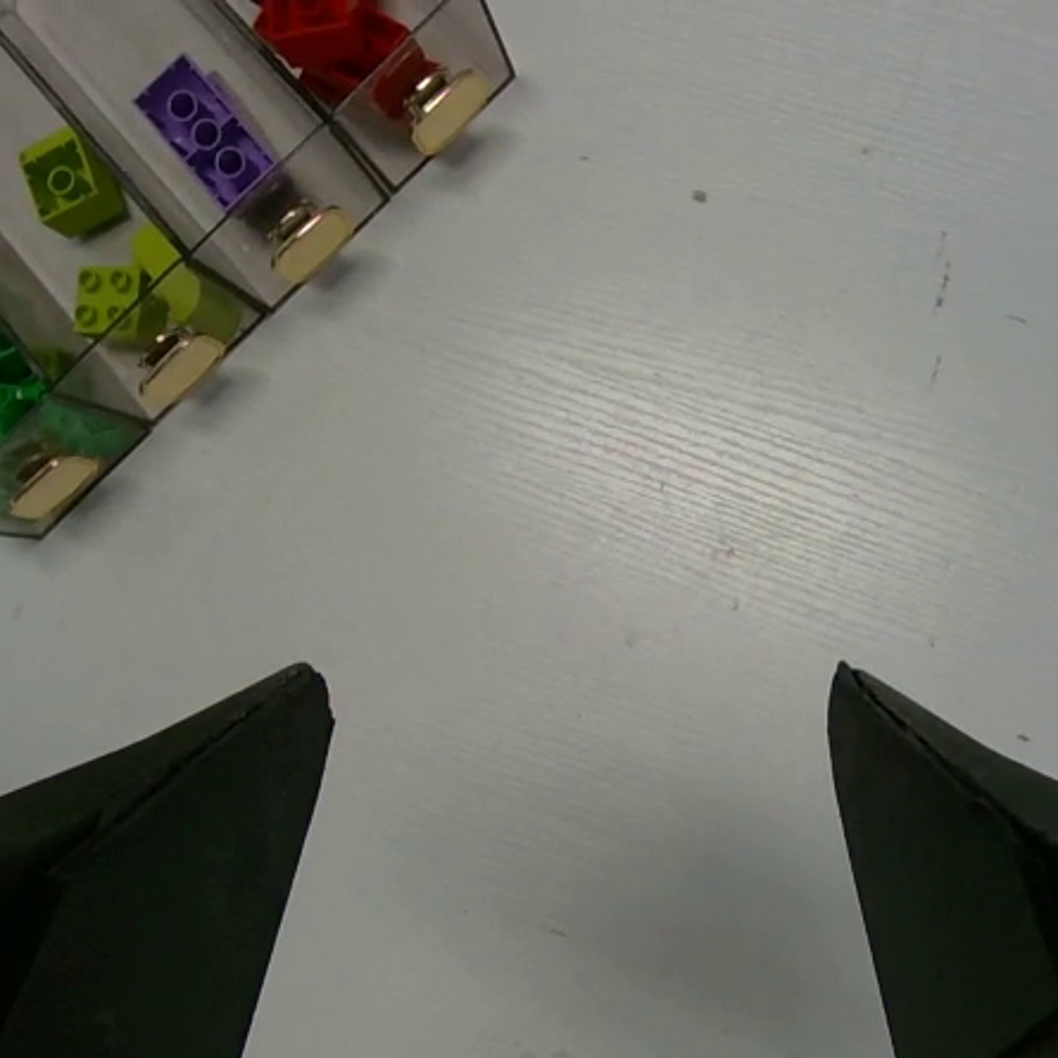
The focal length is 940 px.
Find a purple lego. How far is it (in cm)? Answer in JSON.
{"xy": [184, 105], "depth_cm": 40.4}
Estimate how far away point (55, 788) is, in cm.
9.5
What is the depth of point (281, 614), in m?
0.427
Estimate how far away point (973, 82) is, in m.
0.394
